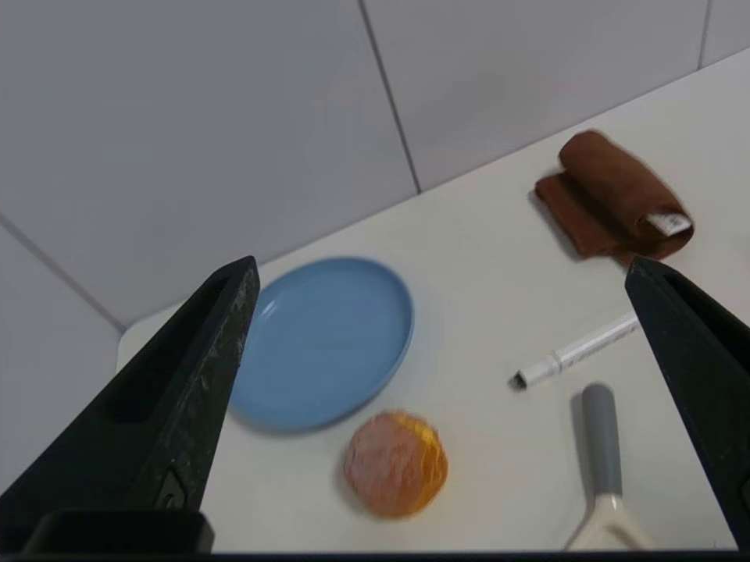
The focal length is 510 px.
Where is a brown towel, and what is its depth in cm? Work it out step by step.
Position in the image: (601, 197)
Edges: (574, 245), (649, 170)
Apparent size = √((649 − 574)² + (245 − 170)²) = 106 px
Real size ≈ 9.6 cm
Depth = focal length × real size / apparent size = 510 × 9.6 / 106 = 46.2 cm
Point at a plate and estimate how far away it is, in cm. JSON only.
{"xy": [330, 329], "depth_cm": 51.2}
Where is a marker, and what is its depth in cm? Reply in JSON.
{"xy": [563, 357], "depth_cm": 40.4}
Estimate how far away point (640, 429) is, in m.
0.363
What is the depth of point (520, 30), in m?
0.538
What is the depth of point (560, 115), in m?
0.628
